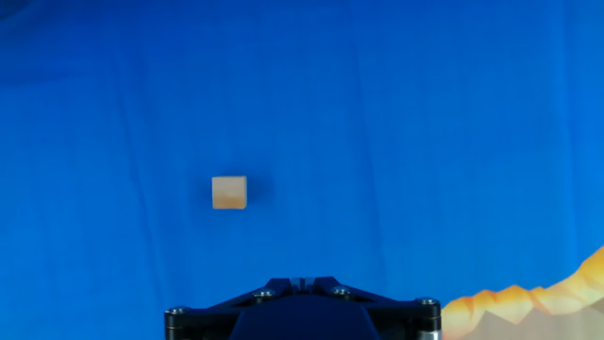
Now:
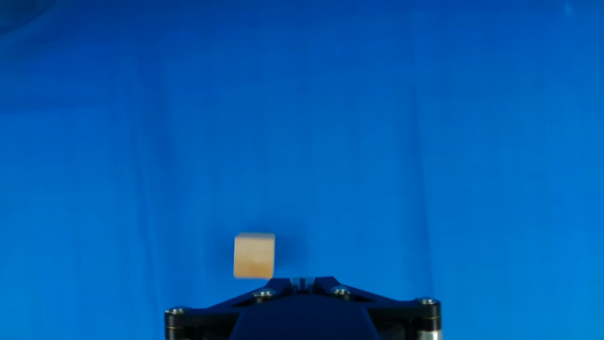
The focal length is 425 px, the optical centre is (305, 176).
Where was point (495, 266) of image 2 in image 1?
[397, 218]
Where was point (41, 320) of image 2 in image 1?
[20, 203]
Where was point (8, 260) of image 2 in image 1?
[2, 149]
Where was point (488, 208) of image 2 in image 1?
[399, 171]
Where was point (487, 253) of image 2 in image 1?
[392, 206]
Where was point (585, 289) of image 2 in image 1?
[464, 247]
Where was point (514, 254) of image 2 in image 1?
[413, 210]
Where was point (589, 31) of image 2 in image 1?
[499, 46]
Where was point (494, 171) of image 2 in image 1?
[408, 143]
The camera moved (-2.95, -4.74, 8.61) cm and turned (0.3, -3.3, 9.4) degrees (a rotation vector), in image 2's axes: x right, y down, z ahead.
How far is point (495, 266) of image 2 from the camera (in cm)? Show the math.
Same point in image 1: (397, 218)
Lens distortion: small
With the camera's turn undone = (397, 218) rotated by (-0.3, 3.3, -9.4) degrees = (429, 203)
Disparity in x = 429 - 495 = -66 px
Pixels from centre = 429 - 305 = 124 px
Depth = (focal length × move right - pixels from centre × move ahead) / disparity = (425 × (-2.95) - 124 × 8.61) / (-66) = (-1253.75 - 1067.64) / (-66) = -2321.39 / (-66) = 35.2 cm
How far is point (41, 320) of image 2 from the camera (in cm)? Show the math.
Same point in image 1: (20, 203)
Lens distortion: small
With the camera's turn undone = (20, 203) rotated by (-0.3, 3.3, -9.4) degrees = (62, 247)
Disparity in y = 247 - 320 = -73 px
Pixels from centre = 247 - 176 = 71 px
Depth = (focal length × move down - pixels from centre × move ahead) / disparity = (425 × (-4.74) - 71 × 8.61) / (-73) = (-2014.5 - 611.31) / (-73) = -2625.81 / (-73) = 36.0 cm
